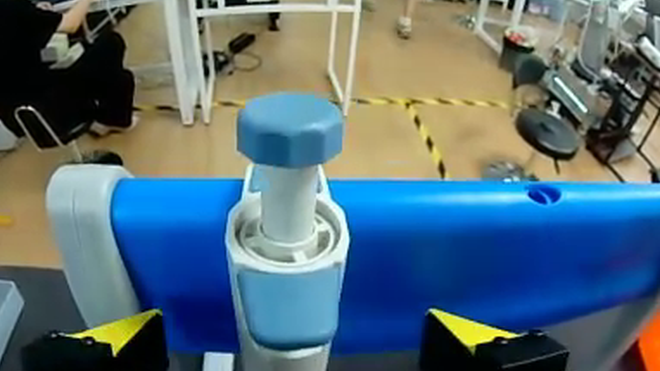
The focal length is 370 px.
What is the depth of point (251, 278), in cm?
6.6
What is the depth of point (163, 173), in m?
1.574
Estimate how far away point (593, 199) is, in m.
0.097
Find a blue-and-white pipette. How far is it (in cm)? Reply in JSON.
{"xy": [289, 270], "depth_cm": 6.5}
